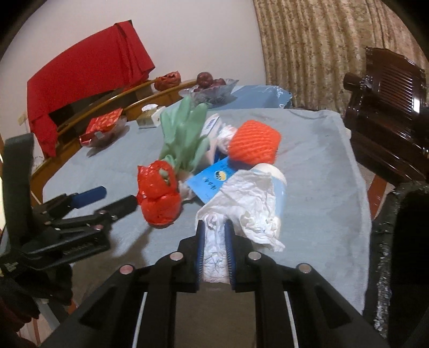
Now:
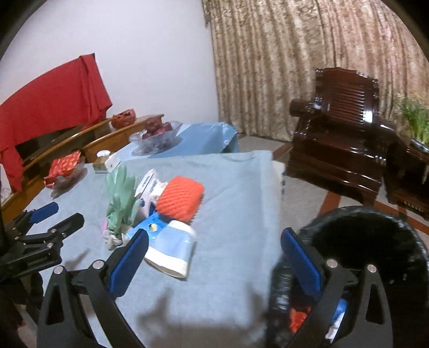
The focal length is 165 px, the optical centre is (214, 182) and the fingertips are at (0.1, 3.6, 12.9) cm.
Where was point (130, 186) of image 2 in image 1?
[199, 118]
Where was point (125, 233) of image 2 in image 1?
[184, 181]
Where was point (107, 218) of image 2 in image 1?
[161, 161]
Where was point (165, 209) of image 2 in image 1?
[242, 152]
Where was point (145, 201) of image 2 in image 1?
[210, 145]
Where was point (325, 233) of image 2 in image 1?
[405, 204]
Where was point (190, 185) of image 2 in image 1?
[267, 129]
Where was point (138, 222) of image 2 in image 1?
[201, 168]
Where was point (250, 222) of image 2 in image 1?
[338, 179]
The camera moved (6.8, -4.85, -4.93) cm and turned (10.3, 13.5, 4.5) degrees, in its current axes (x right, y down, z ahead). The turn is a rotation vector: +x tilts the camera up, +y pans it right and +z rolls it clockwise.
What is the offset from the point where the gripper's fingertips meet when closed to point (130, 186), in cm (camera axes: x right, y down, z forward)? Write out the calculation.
Match in image 1: (199, 118)
Lens distortion: too large to triangulate
Estimated depth ≈ 24.4 cm
Right of the camera ≈ -13.7 cm
Down from the camera ≈ 0.6 cm
From the fingertips = (right, down, depth) − fingertips = (-13.7, 0.6, 24.4) − (0.1, 3.6, 12.9) = (-13.8, -3.0, 11.5) cm
Would closing now pinch that exact spot? no
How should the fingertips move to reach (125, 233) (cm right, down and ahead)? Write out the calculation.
Match in image 1: (184, 181)
Lens distortion: too large to triangulate
Estimated depth ≈ 25.2 cm
Right of the camera ≈ -15.7 cm
Down from the camera ≈ 9.1 cm
From the fingertips = (right, down, depth) − fingertips = (-15.7, 9.1, 25.2) − (0.1, 3.6, 12.9) = (-15.8, 5.5, 12.3) cm
Would closing now pinch that exact spot? no
